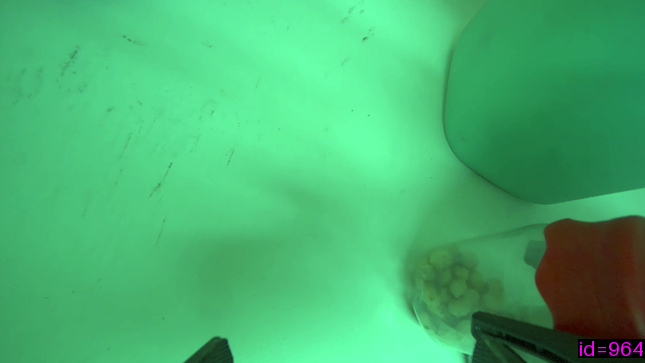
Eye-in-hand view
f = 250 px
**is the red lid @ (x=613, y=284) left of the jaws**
no

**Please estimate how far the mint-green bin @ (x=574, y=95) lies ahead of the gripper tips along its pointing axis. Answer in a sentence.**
Only counting the approach direction, the mint-green bin @ (x=574, y=95) is forward of the fingertip plane by 111 mm.

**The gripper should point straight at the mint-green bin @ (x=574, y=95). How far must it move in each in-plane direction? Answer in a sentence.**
Centering the claw on the mint-green bin @ (x=574, y=95) means moving it 144 mm to the right and 77 mm up.

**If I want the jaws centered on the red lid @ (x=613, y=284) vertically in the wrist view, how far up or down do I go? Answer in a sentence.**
Relative to where the jaws point in the wrist view, the red lid @ (x=613, y=284) is 26 mm up.

